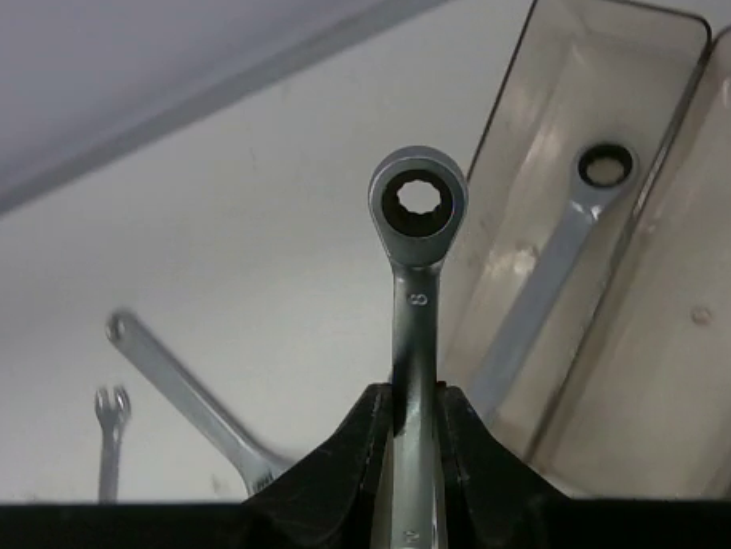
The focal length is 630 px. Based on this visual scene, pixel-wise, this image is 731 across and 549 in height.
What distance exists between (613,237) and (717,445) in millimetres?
114

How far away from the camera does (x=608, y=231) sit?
312mm

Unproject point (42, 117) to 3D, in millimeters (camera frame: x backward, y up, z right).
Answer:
(-454, 107, -221)

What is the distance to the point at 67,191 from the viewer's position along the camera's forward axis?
53.3cm

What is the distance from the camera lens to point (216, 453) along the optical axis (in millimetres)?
449

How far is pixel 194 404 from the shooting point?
1.506 feet

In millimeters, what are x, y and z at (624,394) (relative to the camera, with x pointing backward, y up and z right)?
(-311, -61, 133)

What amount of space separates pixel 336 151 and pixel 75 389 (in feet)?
0.991

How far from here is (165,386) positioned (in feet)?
1.554

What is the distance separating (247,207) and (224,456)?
0.575ft

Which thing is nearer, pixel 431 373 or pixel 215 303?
pixel 431 373

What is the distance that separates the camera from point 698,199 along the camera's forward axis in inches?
11.67

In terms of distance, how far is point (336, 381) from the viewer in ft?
1.311

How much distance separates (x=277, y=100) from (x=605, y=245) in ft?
0.766

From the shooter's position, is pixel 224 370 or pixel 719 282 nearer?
pixel 719 282

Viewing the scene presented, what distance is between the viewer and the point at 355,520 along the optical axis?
7.5cm

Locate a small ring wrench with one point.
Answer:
(419, 234)
